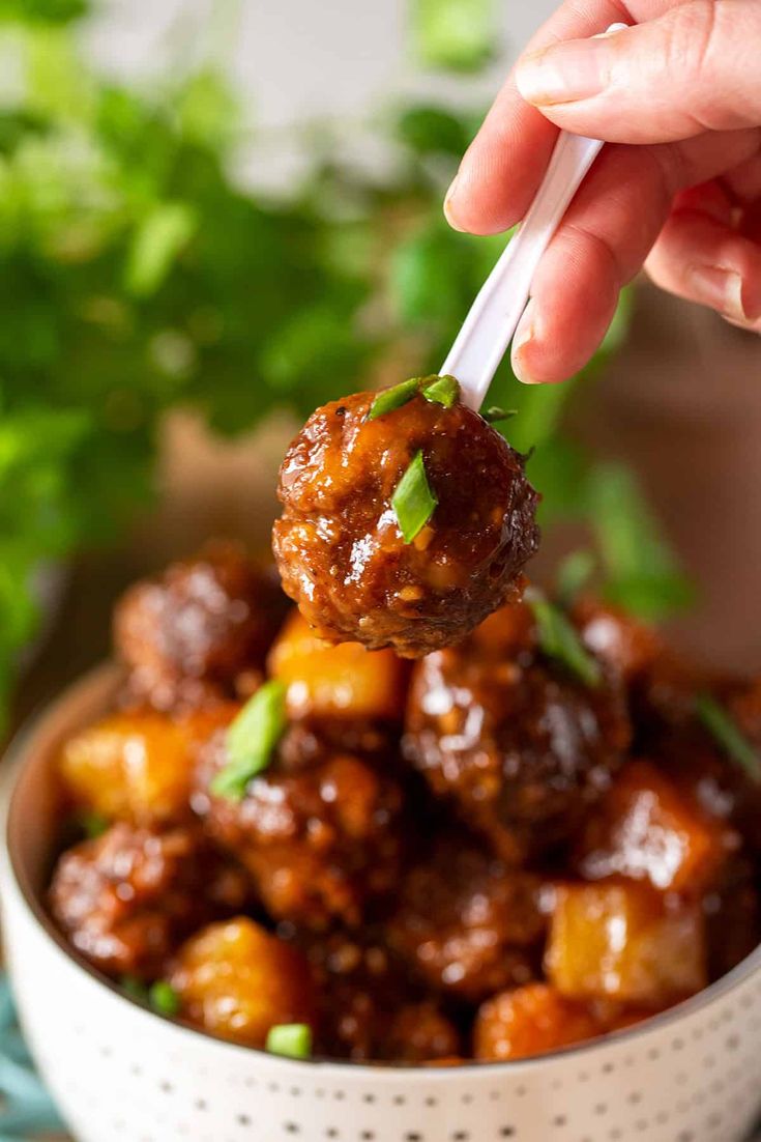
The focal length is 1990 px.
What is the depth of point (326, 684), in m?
0.288
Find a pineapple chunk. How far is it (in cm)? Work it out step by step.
Pixel: (136, 763)
Opposite edges: (65, 788), (234, 713)
Size in pixels = sqrt((234 - 65)**2 + (788 - 713)**2) = 185 px
Real size ~ 2.9 cm
Distance = focal length * real size / size in pixels = 1990 * 2.9 / 185 = 31.2 cm
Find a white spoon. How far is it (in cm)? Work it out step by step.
Pixel: (519, 270)
Opposite edges: (465, 401), (625, 24)
Size in pixels = sqrt((625 - 465)**2 + (401 - 24)**2) = 410 px
Real size ~ 4.8 cm
Distance = focal length * real size / size in pixels = 1990 * 4.8 / 410 = 23.3 cm
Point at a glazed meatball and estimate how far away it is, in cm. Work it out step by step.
Pixel: (369, 531)
Opposite edges: (275, 526), (533, 522)
Size in pixels = sqrt((533 - 275)**2 + (526 - 522)**2) = 258 px
Real size ~ 2.9 cm
Distance = focal length * real size / size in pixels = 1990 * 2.9 / 258 = 22.4 cm
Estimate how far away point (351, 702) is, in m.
0.287
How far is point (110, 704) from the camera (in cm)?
33.3
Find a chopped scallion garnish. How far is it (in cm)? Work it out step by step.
Pixel: (253, 740)
Opposite edges: (225, 796), (279, 681)
Size in pixels = sqrt((279 - 225)**2 + (796 - 681)**2) = 127 px
Real size ~ 1.8 cm
Distance = focal length * real size / size in pixels = 1990 * 1.8 / 127 = 28.2 cm
